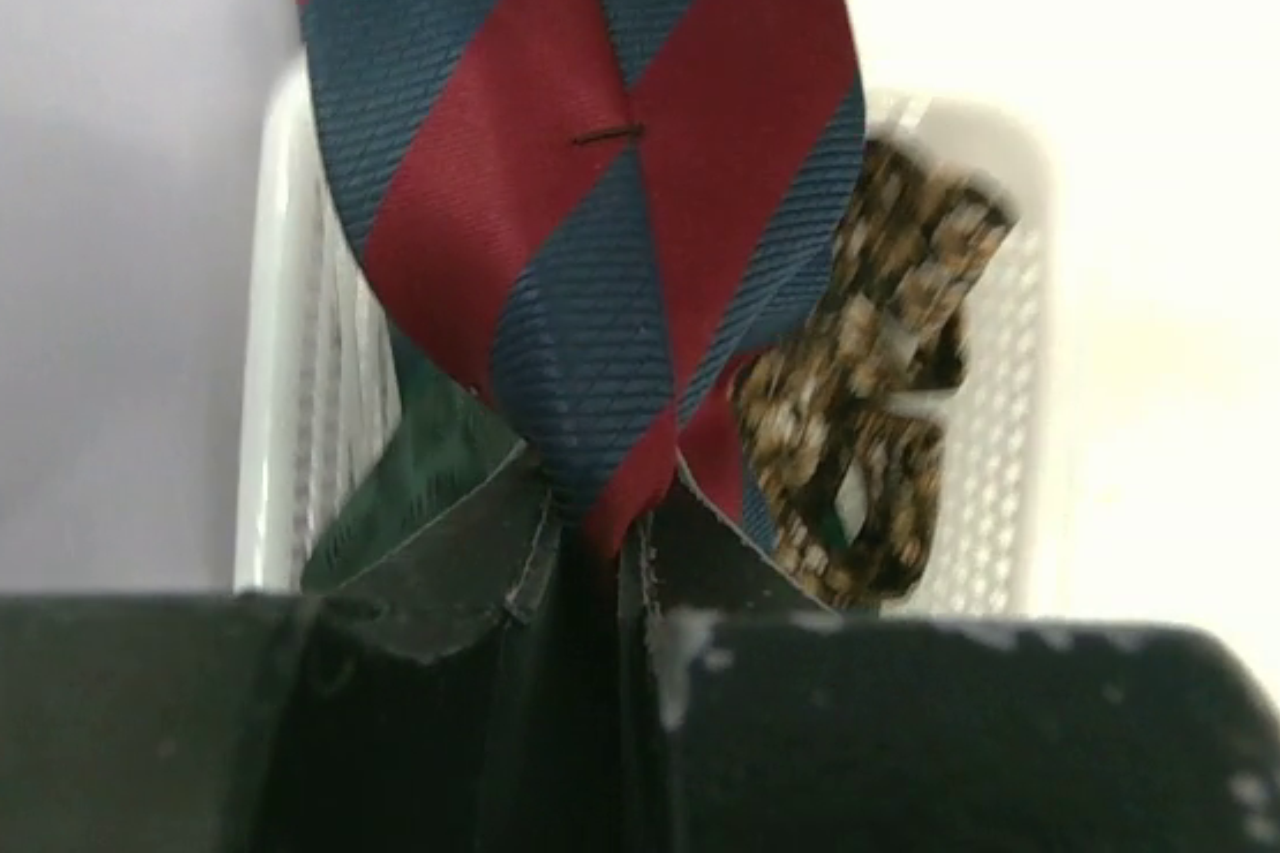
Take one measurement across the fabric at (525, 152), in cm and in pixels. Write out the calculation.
Physical span ≈ 6.2 cm
Edges: (331, 183), (861, 99)
Span in the image = √((861 − 331)² + (183 − 99)²) = 537 px
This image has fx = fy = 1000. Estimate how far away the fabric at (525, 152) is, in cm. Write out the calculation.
Depth = focal length × physical span ÷ span in the image = 1000 × 6.2 ÷ 537 = 11.5 cm
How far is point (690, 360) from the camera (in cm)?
10.6
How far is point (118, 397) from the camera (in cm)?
32.4
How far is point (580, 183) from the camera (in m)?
0.108
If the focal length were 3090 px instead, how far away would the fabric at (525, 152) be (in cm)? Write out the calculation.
Depth = focal length × physical span ÷ span in the image = 3090 × 6.2 ÷ 537 = 35.7 cm
